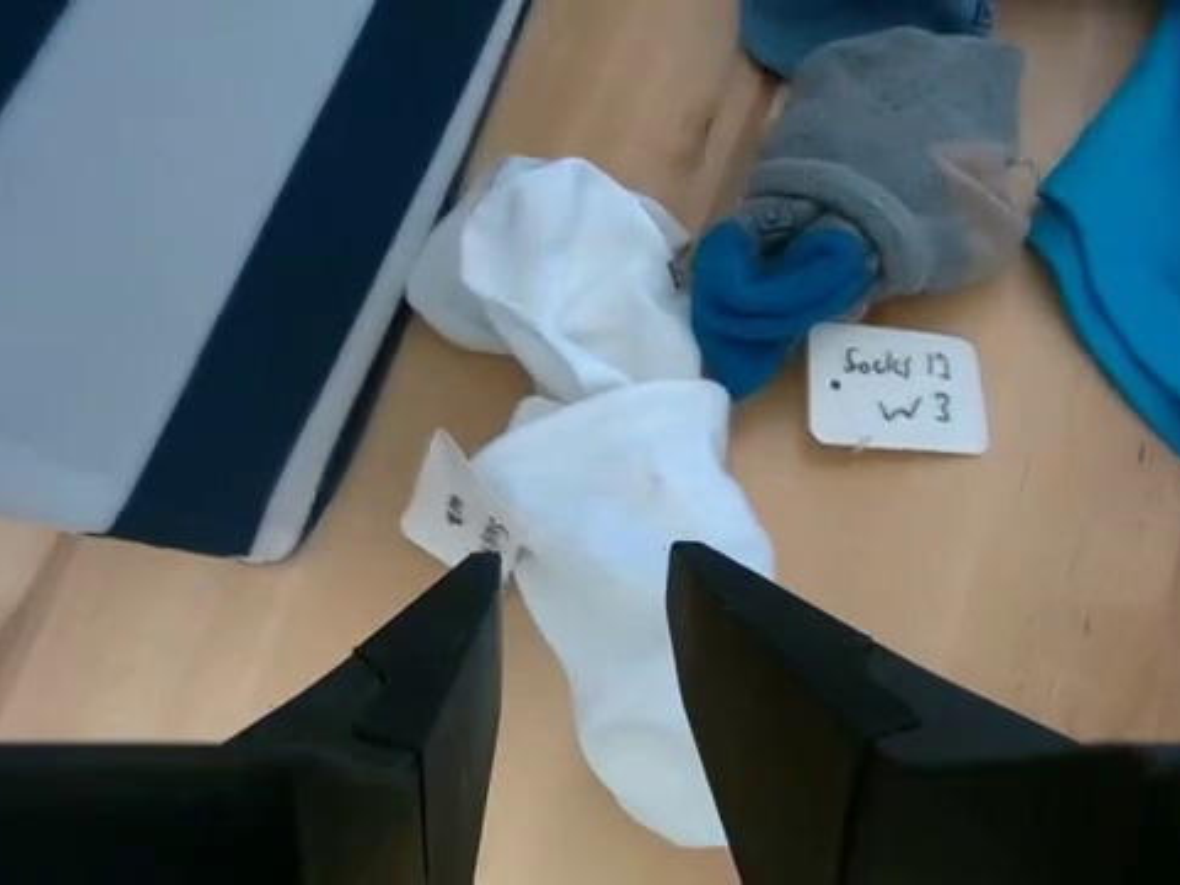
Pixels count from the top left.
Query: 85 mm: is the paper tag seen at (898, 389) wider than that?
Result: no
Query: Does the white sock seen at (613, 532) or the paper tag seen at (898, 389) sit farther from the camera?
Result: the paper tag
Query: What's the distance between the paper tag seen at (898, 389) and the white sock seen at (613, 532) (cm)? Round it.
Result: 10 cm
